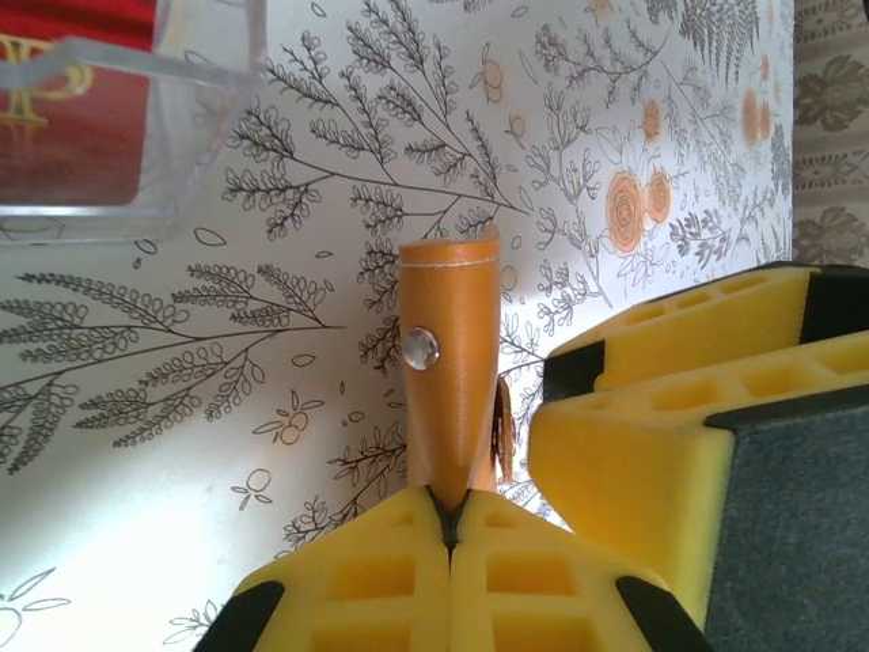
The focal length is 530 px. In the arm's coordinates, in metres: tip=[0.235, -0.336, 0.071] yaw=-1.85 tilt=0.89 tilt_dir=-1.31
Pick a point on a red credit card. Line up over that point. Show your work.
Red credit card: pixel (74, 129)
Spot straight below the gripper: (286, 460)
Offset right in the picture: about -0.048 m
Offset up in the picture: about 0.065 m
Picture right, in the arm's axes = (cos(yaw), sin(yaw)) = (cos(-1.85), sin(-1.85)) = (-0.276, -0.961)
Picture up, in the arm's axes = (-sin(yaw), cos(yaw)) = (0.961, -0.276)
Move = offset right * picture right + offset up * picture up = -0.048 * (-0.276, -0.961) + 0.065 * (0.961, -0.276) = (0.076, 0.028) m
Target = tip + move = (0.235, -0.336) + (0.076, 0.028) = (0.311, -0.308) m
Length of the move = sqrt(0.076^2 + 0.028^2) = 0.081 m
Lined up before the move (within 0.02 m)? 0.081 >= 0.02, so no
